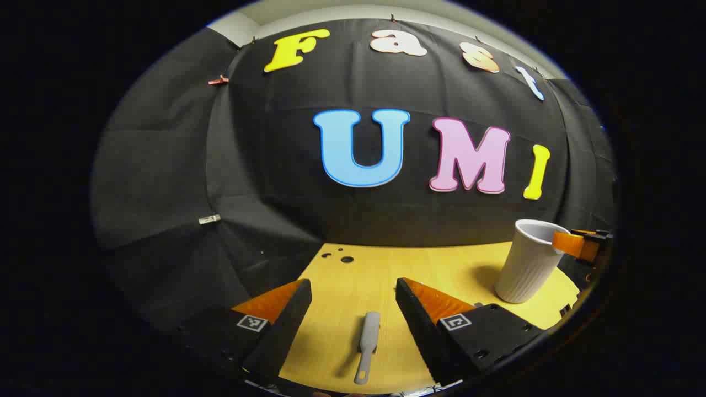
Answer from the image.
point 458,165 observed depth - 19.7 inches
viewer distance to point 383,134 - 19.4 inches
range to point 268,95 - 18.0 inches
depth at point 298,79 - 17.1 inches
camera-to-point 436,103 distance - 17.2 inches
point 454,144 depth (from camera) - 18.6 inches
